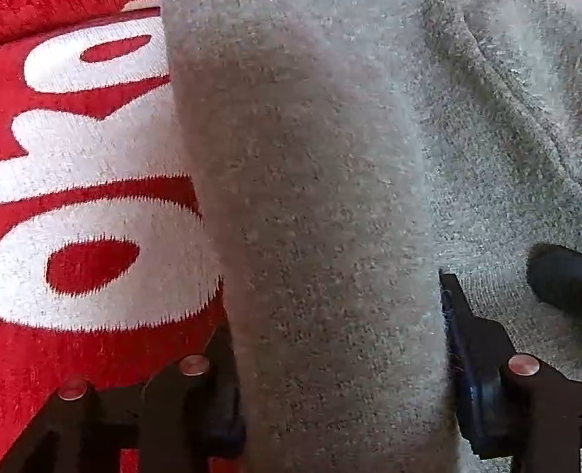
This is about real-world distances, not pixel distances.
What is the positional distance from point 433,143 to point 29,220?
181 millimetres

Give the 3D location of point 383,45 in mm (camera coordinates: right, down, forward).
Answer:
(34, -71, 142)

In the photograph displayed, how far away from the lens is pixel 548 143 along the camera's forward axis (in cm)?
11.0

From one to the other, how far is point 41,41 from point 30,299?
0.171 m

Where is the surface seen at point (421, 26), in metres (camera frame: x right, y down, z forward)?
(0.050, -0.083, 0.145)

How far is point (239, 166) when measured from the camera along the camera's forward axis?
0.091m

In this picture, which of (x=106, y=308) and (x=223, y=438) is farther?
(x=106, y=308)

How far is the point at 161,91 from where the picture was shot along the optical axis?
206 millimetres

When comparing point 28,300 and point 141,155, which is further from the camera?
point 141,155

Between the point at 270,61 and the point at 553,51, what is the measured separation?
0.105 m

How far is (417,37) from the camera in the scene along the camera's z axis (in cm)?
14.3

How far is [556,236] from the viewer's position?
0.109 m

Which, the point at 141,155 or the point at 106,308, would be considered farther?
the point at 141,155

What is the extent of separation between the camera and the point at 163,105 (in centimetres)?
20.2

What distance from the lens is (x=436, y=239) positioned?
113mm

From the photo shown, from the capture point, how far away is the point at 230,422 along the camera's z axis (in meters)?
0.073

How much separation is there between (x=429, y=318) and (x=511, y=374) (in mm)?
23

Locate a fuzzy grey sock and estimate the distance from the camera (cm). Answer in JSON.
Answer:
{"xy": [329, 135], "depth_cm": 9.4}
